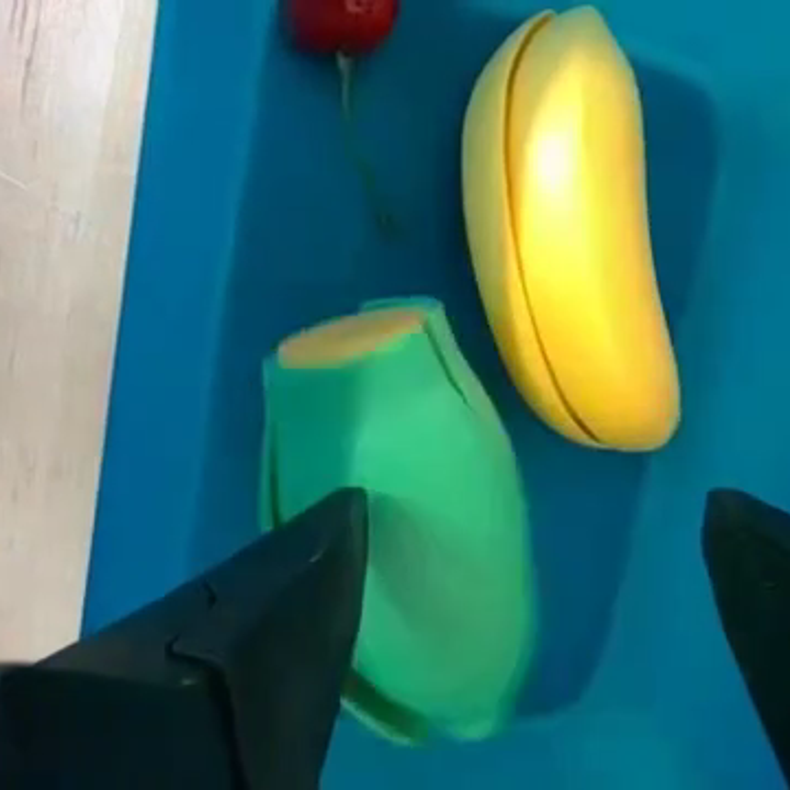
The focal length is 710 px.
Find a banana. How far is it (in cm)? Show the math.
Location: (551, 132)
Opposite edges: (471, 248), (645, 224)
Span in pixels = sqrt((645 - 471)**2 + (248 - 224)**2) = 176 px
True span ~ 3.4 cm
Distance = focal length * true span / span in pixels = 710 * 3.4 / 176 = 13.7 cm
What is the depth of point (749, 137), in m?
0.164
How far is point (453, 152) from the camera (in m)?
0.155
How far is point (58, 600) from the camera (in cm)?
14.9
